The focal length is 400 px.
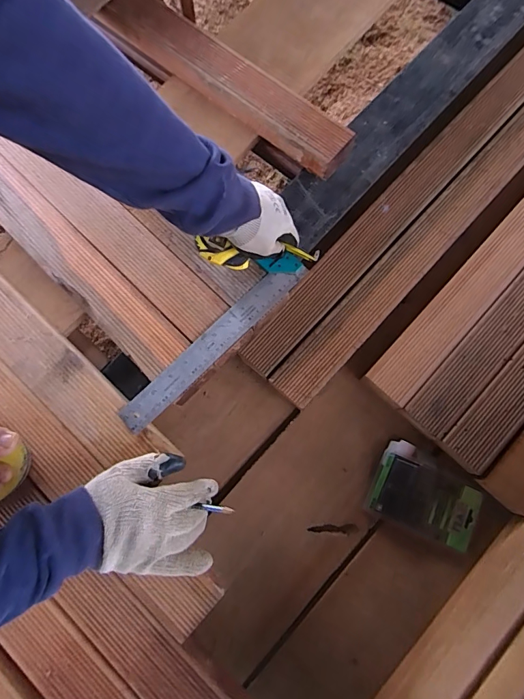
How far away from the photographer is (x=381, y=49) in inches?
70.92

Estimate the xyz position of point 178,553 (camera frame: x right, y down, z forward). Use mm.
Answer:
(-94, 230, 450)

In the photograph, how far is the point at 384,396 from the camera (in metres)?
0.638

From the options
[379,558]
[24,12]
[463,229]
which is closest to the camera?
[24,12]

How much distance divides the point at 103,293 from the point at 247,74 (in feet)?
1.317

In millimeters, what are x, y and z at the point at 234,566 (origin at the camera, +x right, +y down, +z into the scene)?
(-40, 312, 575)

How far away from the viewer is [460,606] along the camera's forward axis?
1.766 ft

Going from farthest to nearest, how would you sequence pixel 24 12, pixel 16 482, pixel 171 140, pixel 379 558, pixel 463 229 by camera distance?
pixel 463 229
pixel 379 558
pixel 16 482
pixel 171 140
pixel 24 12

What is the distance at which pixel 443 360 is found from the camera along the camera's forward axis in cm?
61.1

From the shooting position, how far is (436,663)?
50.5cm

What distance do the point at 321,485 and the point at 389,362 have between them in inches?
8.49

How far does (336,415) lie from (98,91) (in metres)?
0.514

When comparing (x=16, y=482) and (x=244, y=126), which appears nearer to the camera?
(x=16, y=482)

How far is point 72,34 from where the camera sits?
9.94 inches

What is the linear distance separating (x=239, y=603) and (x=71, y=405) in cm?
36.0

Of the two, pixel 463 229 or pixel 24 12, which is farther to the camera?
pixel 463 229

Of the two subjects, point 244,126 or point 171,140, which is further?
point 244,126

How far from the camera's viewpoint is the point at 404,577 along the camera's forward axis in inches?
23.16

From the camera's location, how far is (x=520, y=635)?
45.7 centimetres

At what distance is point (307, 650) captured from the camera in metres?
0.563

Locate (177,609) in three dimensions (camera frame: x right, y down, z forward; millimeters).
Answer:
(-96, 294, 451)

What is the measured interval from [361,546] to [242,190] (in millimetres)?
523

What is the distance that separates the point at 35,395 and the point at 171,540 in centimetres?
25.0
